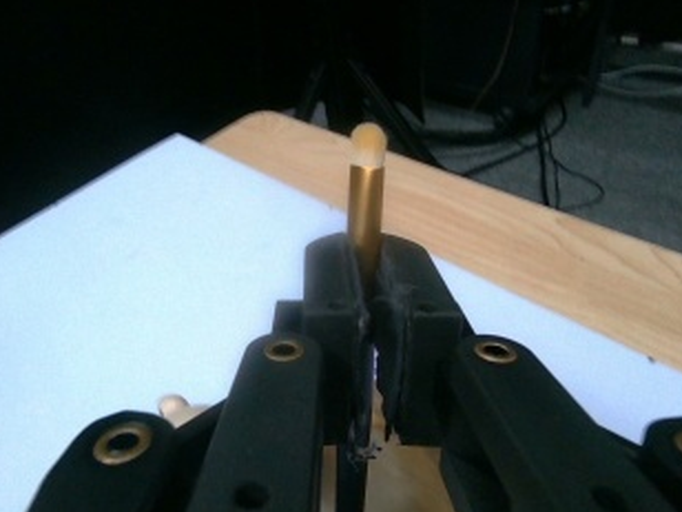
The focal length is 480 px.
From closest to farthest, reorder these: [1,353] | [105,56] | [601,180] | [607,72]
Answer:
1. [1,353]
2. [105,56]
3. [601,180]
4. [607,72]

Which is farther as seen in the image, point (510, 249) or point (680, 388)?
point (510, 249)

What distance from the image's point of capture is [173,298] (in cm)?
29.2

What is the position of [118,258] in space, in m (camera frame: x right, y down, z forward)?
(-0.155, 0.002, 0.325)

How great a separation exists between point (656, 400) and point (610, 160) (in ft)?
4.419

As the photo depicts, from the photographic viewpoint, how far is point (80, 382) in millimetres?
254

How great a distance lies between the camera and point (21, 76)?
2.235 feet

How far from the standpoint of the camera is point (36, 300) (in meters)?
0.305

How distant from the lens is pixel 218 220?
13.45 inches

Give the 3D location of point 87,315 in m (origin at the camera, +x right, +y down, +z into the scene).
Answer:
(-0.158, 0.037, 0.290)

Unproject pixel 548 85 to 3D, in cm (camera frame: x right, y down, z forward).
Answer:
(62.7, -51.9, 149.3)

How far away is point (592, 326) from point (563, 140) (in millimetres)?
1362

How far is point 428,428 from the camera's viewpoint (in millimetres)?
81

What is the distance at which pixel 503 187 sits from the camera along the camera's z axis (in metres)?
1.343

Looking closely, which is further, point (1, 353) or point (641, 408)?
point (1, 353)

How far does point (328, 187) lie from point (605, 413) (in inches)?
9.72

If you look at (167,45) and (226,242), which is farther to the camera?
(167,45)

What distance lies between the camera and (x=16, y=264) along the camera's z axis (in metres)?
0.334

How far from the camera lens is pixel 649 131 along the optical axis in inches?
56.77

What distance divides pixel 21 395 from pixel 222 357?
4.46 inches

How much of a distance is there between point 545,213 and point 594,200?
3.511 feet

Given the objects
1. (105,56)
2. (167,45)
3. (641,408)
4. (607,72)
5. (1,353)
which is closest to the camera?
(641,408)

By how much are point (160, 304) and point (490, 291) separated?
0.193 metres
